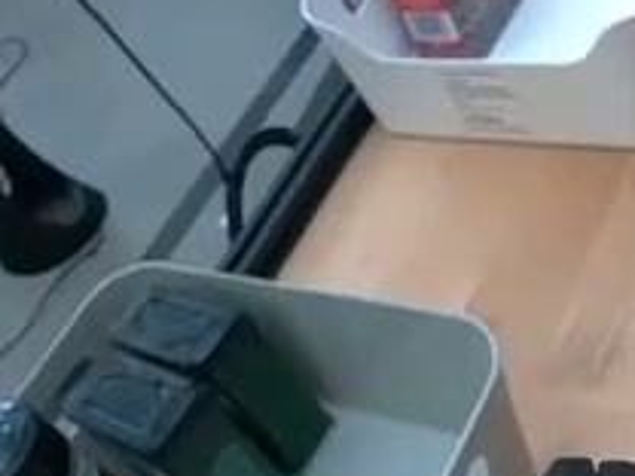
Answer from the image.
What's the depth of point (447, 105) in this frame?
=> around 50.1 cm
Point (554, 398) vs point (395, 291), which is nearer the lens?
=> point (554, 398)
Any idea how far point (395, 291) is from point (532, 108)?
=> around 10.9 cm
